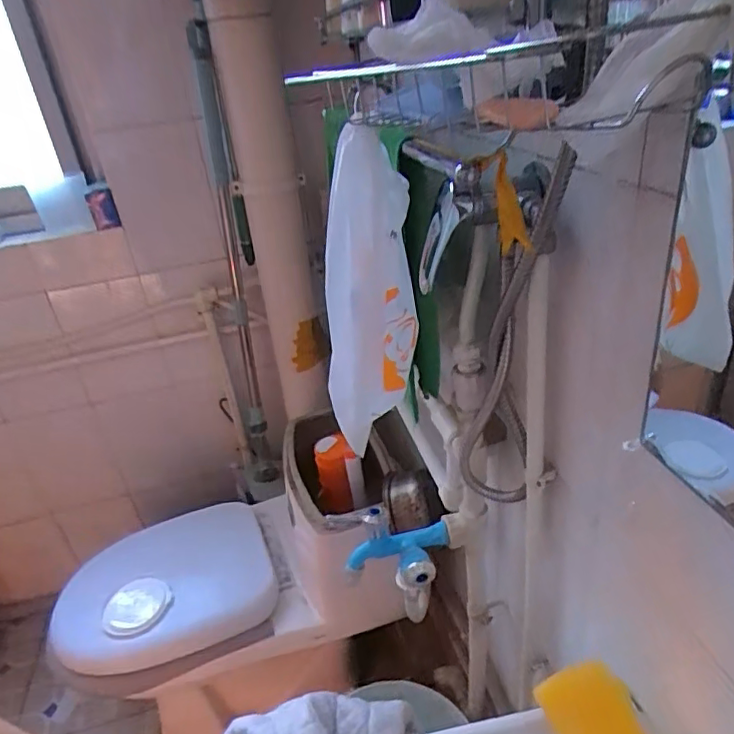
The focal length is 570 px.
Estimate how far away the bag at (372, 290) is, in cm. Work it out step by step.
Edge pixels: (353, 121), (362, 457)
True span ≈ 30.4 cm
Span in pixels = √((362 − 353)² + (457 − 121)²) = 336 px
Depth = focal length × true span ÷ span in pixels = 570 × 30.4 ÷ 336 = 51.6 cm
